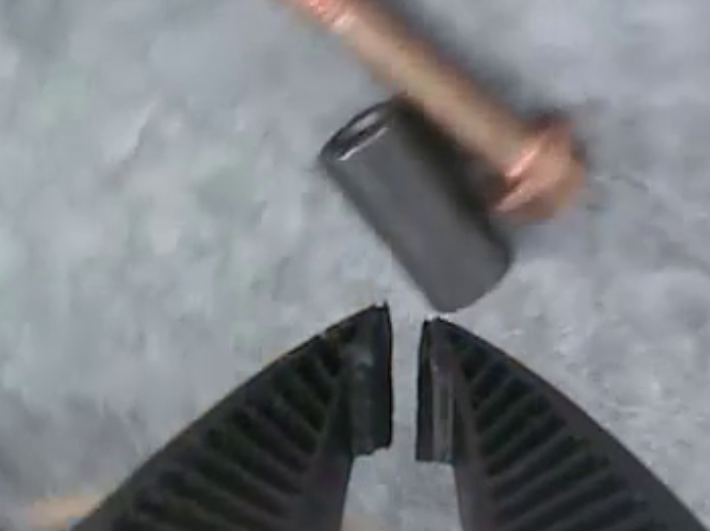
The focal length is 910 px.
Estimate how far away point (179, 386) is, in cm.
17.7
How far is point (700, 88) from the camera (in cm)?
15.4
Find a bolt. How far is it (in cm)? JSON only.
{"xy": [386, 51], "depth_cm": 14.4}
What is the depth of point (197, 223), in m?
0.16
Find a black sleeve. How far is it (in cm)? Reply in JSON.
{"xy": [418, 225], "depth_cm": 14.8}
